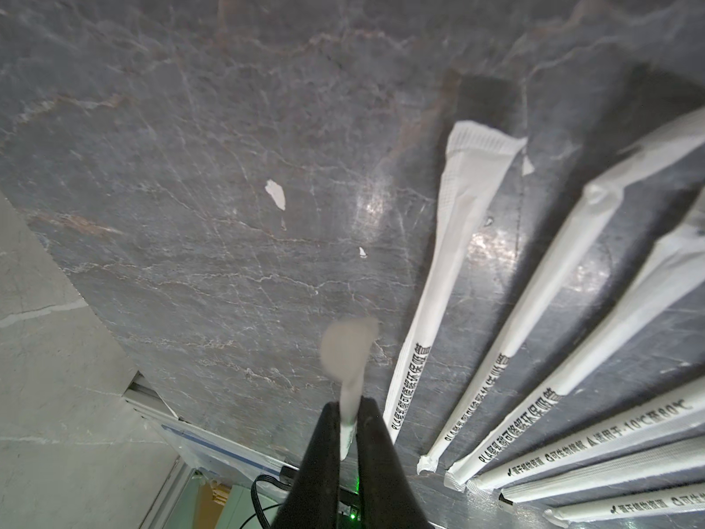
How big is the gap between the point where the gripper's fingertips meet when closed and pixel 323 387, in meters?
0.09

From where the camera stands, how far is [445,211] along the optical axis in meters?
0.08

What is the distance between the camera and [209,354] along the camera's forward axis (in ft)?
0.67

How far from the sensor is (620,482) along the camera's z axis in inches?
5.87

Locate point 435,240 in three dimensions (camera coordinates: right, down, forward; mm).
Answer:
(25, -7, 91)

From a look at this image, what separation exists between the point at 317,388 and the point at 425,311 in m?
0.11

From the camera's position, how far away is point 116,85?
0.278 feet

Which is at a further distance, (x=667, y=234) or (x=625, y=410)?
(x=625, y=410)

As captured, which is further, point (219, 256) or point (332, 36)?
point (219, 256)

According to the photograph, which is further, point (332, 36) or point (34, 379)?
point (34, 379)

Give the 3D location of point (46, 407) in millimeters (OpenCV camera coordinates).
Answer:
(-295, 129, 287)

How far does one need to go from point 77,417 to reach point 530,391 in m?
0.44

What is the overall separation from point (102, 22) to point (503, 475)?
26.2cm

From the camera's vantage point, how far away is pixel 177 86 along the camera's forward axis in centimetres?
8.0

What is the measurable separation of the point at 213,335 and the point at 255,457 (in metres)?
0.28

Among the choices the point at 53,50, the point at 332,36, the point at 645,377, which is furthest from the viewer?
the point at 645,377

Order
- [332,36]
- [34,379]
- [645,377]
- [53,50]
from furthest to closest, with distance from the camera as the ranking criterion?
[34,379] > [645,377] > [53,50] > [332,36]

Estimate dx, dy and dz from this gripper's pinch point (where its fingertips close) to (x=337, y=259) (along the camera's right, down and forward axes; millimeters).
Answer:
(-5, -49, 11)

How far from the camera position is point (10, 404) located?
0.833 ft

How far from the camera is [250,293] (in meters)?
0.14

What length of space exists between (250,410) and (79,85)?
0.25m

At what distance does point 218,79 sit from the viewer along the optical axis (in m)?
0.07

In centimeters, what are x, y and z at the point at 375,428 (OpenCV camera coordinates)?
(0.6, 4.2, 8.2)

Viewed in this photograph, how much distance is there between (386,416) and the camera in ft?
0.60

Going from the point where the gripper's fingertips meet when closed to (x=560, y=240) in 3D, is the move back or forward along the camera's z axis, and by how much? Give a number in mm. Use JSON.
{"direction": "back", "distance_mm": 23}

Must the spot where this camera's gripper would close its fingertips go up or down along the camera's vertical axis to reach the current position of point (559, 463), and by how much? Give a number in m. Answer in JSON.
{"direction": "down", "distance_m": 0.045}

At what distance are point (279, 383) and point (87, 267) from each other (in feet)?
0.43
